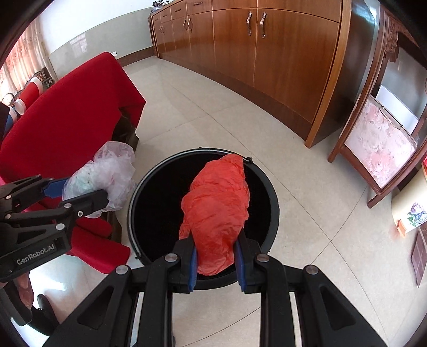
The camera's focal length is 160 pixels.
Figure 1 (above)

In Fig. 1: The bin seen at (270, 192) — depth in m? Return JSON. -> {"estimate_m": 0.254}
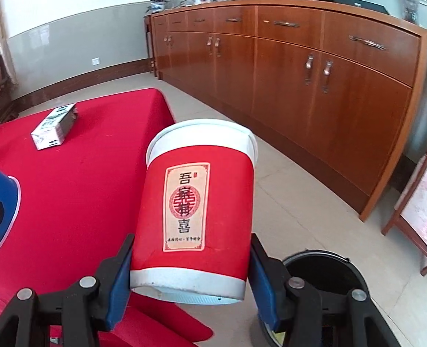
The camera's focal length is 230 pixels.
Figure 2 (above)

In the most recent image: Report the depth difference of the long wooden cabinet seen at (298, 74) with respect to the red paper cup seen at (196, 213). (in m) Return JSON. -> {"estimate_m": 0.768}
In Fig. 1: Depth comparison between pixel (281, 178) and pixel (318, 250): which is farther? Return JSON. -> {"estimate": "pixel (281, 178)"}
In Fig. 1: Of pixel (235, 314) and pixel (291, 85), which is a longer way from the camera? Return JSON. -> {"estimate": "pixel (291, 85)"}
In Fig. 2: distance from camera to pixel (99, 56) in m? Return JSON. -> {"estimate_m": 2.209}
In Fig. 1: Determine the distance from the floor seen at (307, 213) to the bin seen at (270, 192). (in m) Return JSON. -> {"estimate_m": 0.325}
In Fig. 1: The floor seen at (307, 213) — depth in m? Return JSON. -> {"estimate_m": 0.479}
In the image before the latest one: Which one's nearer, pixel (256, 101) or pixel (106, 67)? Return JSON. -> {"estimate": "pixel (106, 67)"}
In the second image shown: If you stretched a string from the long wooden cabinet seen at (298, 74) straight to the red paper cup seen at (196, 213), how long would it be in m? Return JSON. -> {"estimate_m": 0.964}
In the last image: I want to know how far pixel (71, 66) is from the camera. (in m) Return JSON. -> {"estimate_m": 2.078}
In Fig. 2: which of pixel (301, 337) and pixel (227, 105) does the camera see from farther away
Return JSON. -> {"estimate": "pixel (227, 105)"}
